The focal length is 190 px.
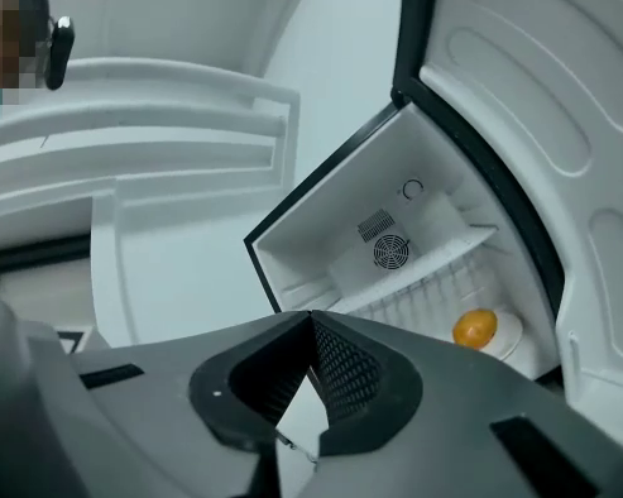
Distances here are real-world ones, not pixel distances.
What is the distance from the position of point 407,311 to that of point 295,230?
1.083ft

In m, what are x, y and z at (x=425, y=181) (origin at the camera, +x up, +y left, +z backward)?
(0.147, -0.260, -0.374)

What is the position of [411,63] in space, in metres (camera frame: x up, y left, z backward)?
(0.180, -0.102, -0.122)

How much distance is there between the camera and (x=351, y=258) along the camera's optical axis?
49.8cm

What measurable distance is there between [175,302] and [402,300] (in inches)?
31.60

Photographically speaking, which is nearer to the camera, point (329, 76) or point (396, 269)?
point (396, 269)

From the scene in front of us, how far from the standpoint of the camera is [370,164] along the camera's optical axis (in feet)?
0.942

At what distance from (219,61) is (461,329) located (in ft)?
8.464

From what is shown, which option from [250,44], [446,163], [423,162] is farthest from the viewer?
[250,44]

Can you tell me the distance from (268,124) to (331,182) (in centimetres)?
101.4

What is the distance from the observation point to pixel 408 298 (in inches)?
16.81

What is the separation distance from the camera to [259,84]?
0.749 m

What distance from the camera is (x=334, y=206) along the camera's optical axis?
1.236 ft

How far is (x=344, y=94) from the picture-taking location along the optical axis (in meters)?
0.724

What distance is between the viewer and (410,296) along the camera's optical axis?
1.396 feet

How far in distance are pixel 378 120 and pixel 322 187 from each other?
0.437ft

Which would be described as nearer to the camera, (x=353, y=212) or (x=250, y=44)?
(x=353, y=212)

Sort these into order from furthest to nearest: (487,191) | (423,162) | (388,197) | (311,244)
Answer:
(311,244)
(388,197)
(423,162)
(487,191)

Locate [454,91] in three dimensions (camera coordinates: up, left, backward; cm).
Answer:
(13.4, -12.9, -10.9)

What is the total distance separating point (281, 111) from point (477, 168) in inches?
48.23

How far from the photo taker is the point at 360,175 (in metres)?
0.305

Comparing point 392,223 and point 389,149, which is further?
point 392,223

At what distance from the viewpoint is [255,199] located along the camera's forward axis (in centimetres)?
110.5
